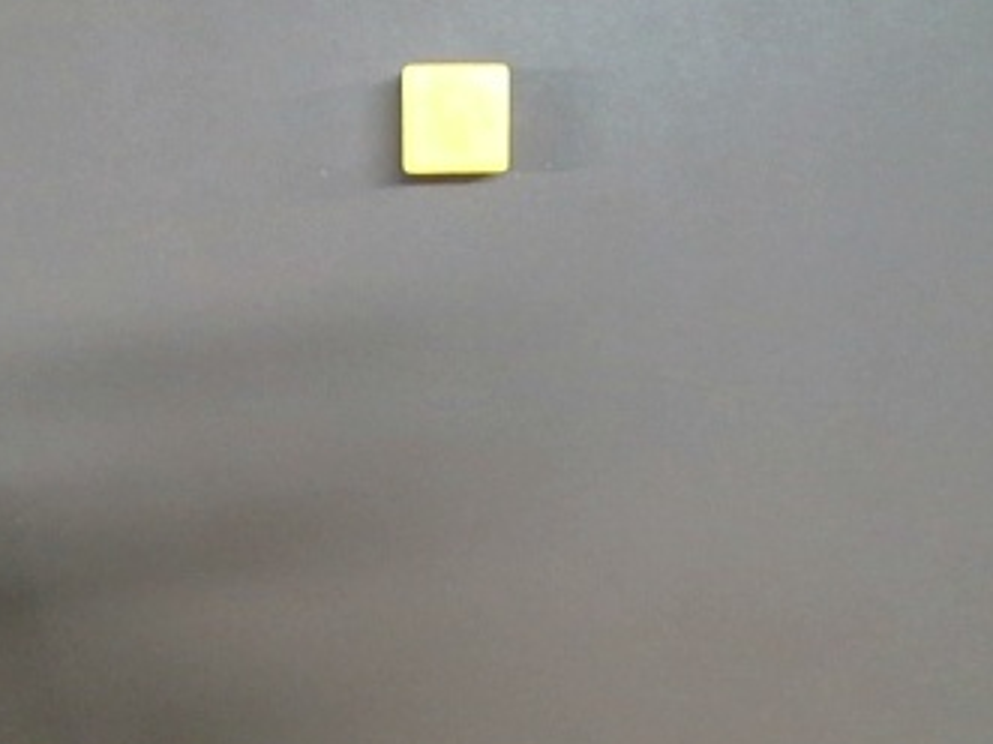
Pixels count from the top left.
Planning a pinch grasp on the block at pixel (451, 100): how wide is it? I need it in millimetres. approximately 49 mm
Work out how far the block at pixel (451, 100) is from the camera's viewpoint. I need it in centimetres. approximately 54.1 cm
